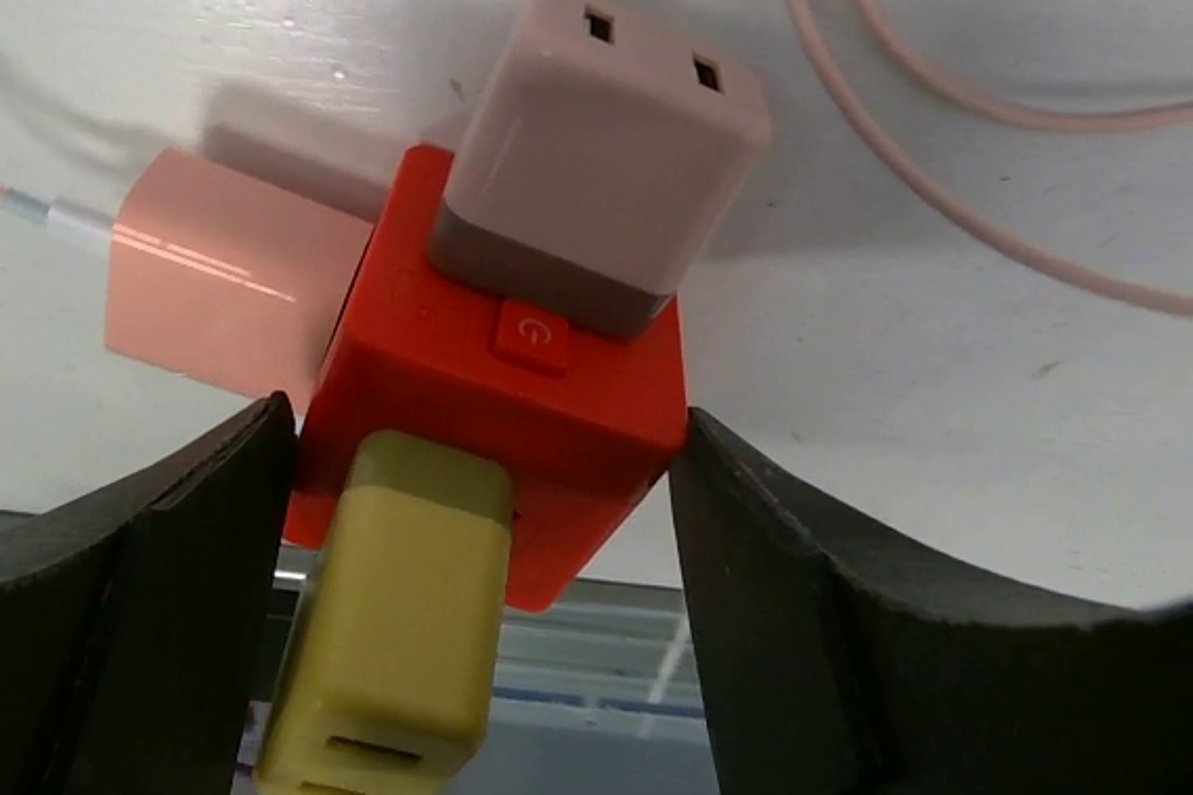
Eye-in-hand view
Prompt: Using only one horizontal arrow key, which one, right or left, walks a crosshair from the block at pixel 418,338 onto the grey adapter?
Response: right

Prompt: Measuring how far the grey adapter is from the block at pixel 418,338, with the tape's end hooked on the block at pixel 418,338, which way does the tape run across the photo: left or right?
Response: right

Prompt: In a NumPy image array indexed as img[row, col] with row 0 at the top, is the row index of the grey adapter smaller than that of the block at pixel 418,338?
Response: yes

